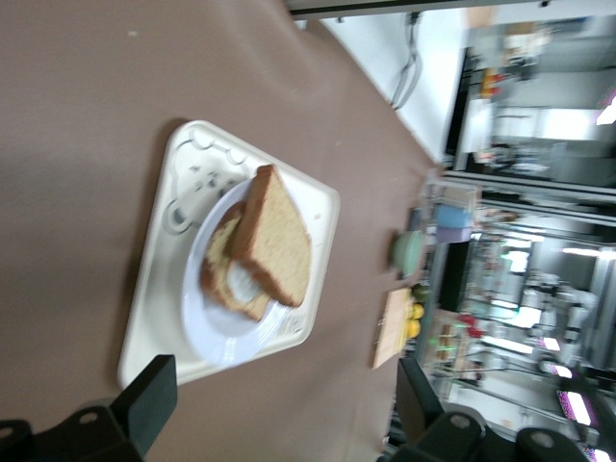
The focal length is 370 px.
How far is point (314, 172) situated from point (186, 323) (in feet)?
1.05

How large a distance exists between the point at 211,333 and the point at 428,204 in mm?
1051

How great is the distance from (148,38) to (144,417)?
298 millimetres

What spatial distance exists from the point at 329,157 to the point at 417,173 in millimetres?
624

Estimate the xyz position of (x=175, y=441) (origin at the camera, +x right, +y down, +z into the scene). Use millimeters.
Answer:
(-155, 236, 424)

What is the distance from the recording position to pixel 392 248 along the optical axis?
108.1 centimetres

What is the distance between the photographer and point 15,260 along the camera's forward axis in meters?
0.25

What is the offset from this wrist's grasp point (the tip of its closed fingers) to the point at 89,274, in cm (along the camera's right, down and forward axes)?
(-16.7, -3.0, 13.3)

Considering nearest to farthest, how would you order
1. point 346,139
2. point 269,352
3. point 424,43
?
point 269,352 < point 346,139 < point 424,43

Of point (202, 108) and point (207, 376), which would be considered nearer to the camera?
point (202, 108)

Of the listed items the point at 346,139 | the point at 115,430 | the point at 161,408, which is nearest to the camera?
the point at 115,430

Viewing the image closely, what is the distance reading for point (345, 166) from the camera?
0.69 m

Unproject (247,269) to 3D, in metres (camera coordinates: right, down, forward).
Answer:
(-0.064, 0.034, 0.376)

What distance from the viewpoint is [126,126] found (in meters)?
0.30

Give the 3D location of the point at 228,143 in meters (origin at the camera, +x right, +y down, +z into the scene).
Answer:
(-0.090, -0.100, 0.407)

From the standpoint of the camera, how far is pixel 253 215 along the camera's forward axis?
0.36 meters

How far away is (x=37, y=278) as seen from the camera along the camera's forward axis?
10.39 inches

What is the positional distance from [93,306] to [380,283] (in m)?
0.83

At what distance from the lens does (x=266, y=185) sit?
381 millimetres

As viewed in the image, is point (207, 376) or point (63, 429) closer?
point (63, 429)

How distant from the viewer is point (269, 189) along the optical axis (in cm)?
38.1

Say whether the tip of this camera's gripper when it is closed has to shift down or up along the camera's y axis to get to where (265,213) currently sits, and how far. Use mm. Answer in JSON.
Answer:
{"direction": "up", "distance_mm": 84}

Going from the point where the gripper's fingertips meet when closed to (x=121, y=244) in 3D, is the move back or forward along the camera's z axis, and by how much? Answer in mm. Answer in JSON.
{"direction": "forward", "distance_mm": 154}

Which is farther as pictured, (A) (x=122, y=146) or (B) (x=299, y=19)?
(B) (x=299, y=19)

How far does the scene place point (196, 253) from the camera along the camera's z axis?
35.5 cm

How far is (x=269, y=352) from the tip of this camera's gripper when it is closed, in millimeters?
418

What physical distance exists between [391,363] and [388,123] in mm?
886
